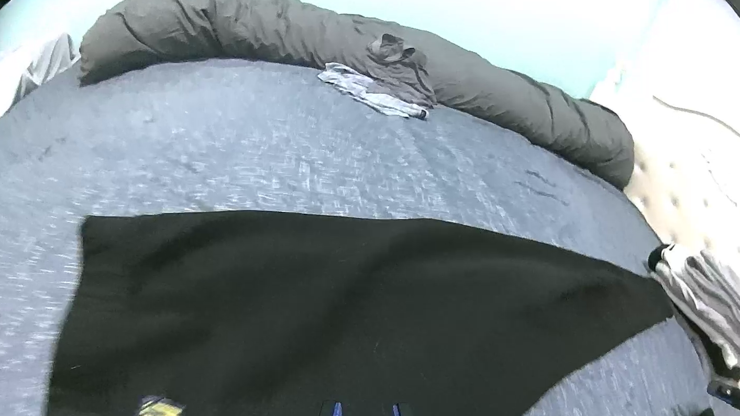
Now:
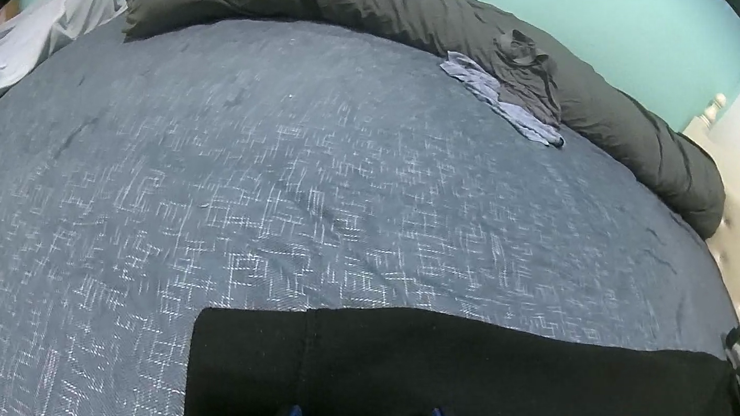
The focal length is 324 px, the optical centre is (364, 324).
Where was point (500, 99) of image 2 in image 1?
[368, 92]
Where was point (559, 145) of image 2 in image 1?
[421, 116]
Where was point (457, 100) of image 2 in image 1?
[321, 97]
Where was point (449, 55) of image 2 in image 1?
[327, 66]
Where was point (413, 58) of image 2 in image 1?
[294, 74]
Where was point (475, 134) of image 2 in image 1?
[324, 116]
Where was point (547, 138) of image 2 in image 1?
[407, 113]
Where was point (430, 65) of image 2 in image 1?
[307, 76]
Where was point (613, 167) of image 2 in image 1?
[495, 133]
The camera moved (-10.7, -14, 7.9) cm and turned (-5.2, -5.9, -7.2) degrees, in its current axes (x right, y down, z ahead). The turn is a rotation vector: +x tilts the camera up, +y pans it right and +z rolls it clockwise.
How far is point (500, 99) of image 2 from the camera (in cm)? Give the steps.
In image 1: (368, 92)
Lens distortion: too large to triangulate
Estimated depth ≈ 41.8 cm
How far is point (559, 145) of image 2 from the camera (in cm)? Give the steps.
In image 1: (421, 116)
Lens distortion: too large to triangulate
Estimated depth ≈ 42.7 cm
